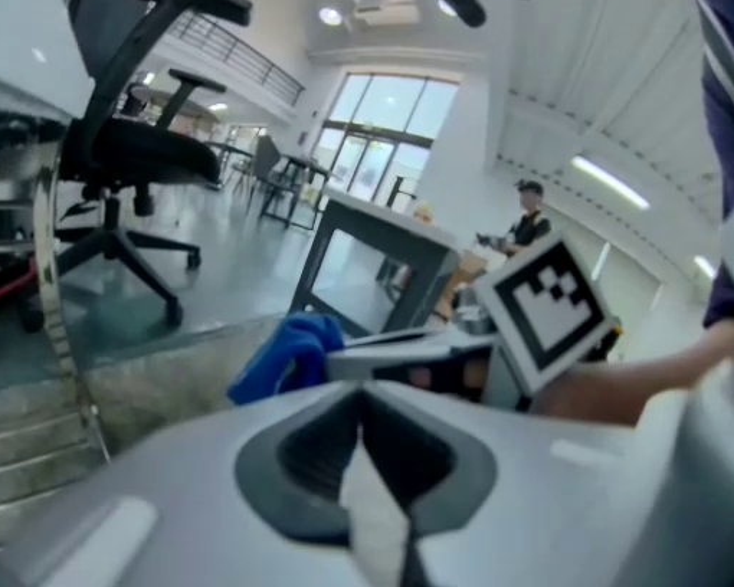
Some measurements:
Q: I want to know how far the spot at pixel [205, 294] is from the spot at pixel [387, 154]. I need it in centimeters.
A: Looks like 467.8 cm.
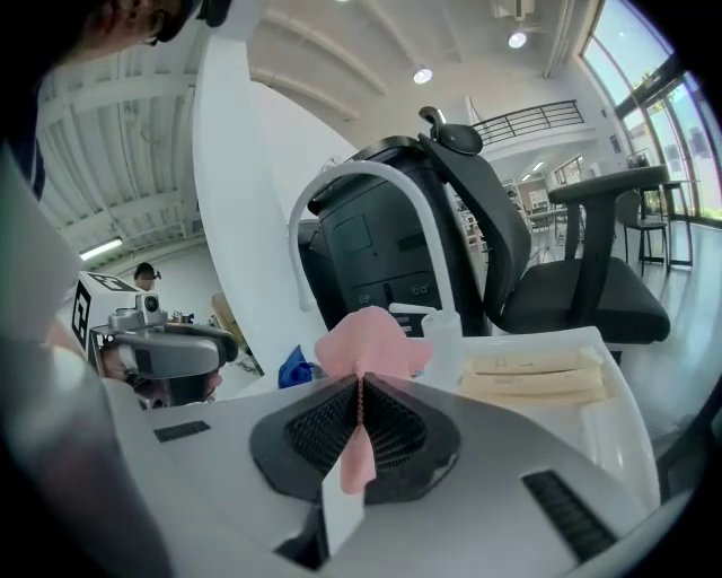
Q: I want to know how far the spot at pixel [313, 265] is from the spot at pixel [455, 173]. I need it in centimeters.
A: Looks like 78.1 cm.
